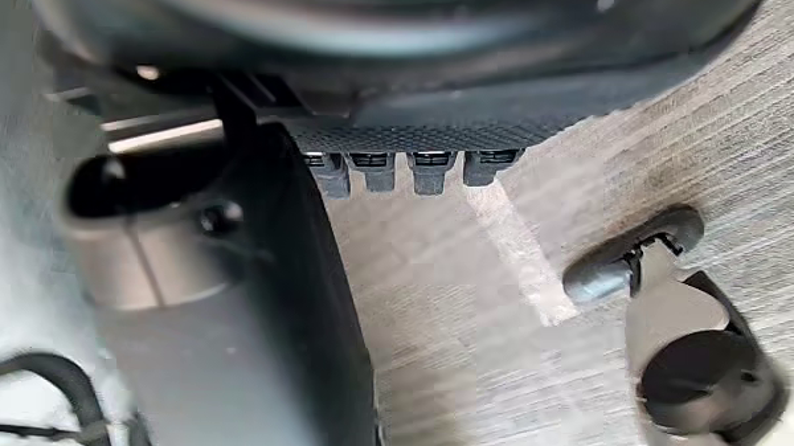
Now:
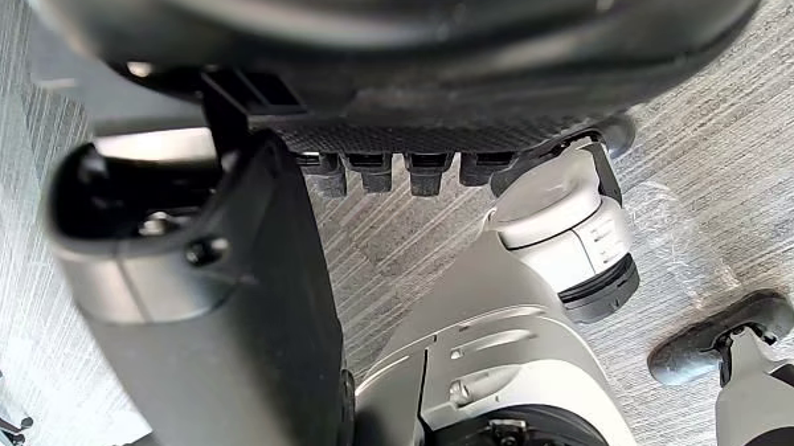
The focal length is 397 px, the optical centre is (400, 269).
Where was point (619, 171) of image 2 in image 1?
hidden
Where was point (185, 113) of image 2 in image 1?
moved
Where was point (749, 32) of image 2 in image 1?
hidden
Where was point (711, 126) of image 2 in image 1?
hidden
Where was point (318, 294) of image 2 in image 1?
on the gripper
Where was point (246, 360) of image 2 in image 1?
on the gripper
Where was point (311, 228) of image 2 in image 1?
on the gripper
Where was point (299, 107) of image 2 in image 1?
on the gripper
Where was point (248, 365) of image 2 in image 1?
on the gripper
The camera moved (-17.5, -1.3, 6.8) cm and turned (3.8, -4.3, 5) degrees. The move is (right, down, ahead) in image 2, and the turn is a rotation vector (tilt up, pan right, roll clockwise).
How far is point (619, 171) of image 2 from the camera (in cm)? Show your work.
Same point in image 1: hidden, so can't triangulate
Depth by eye: about 58.7 cm
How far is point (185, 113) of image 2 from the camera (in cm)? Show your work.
Same point in image 1: it moved, so can't triangulate
Depth by eye: about 5.1 cm
